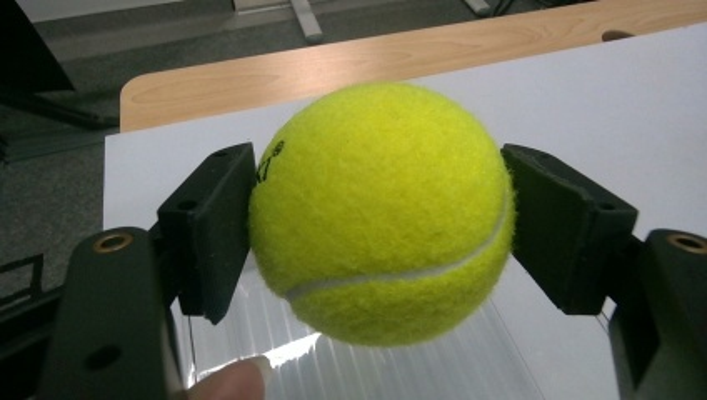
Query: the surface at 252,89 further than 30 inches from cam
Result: Nope
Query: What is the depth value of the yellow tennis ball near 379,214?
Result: 3.1 inches
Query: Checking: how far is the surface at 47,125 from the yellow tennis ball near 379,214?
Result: 60.9 inches
